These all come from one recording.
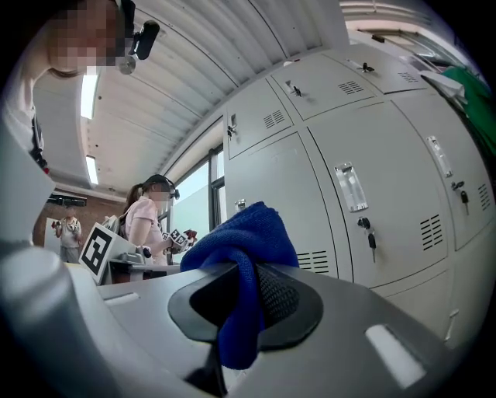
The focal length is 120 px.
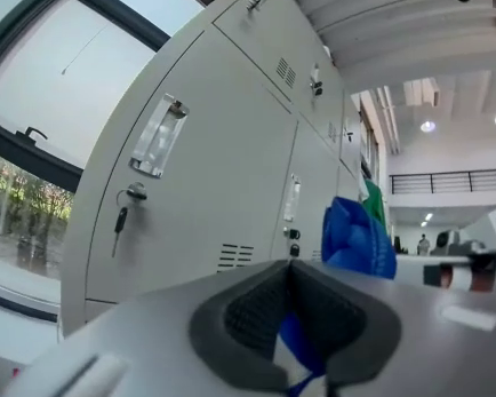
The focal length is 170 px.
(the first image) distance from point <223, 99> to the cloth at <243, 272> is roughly 195.6 centimeters
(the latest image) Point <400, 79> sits 101.7 centimeters from the camera.
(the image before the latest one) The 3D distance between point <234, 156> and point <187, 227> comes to 196.5 centimeters.
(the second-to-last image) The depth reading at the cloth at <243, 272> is 9.0 centimeters.
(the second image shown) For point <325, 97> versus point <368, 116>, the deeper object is point <368, 116>.
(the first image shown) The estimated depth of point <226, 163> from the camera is 44.6 centimeters.
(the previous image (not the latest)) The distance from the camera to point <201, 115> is 151.2 centimeters.
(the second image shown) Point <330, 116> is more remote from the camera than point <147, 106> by 33.1 centimeters.
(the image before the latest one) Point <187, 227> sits 196.0 centimeters from the camera.
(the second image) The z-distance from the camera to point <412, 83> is 280.3 centimeters.
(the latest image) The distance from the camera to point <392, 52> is 94.1 centimeters.
